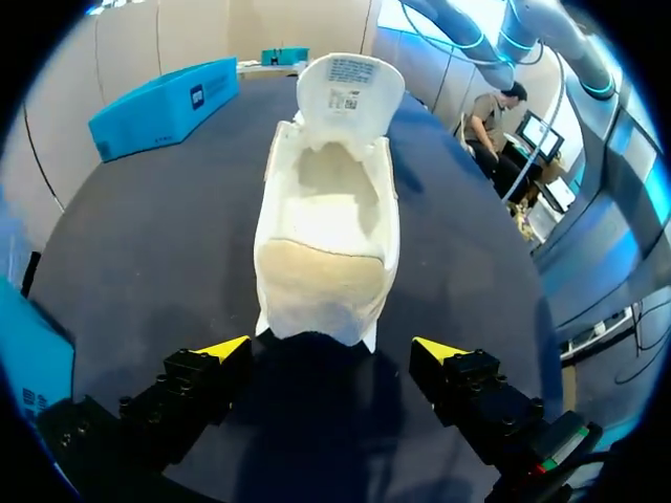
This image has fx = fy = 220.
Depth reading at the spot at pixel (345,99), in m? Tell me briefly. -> Looks like 0.141 meters.
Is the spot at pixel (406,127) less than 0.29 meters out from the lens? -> nope
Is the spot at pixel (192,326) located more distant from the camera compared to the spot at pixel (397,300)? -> nope
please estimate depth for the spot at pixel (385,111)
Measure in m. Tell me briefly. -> Roughly 0.146 meters from the viewpoint.
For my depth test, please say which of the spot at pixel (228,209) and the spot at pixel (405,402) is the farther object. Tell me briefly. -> The spot at pixel (228,209) is the farther one.
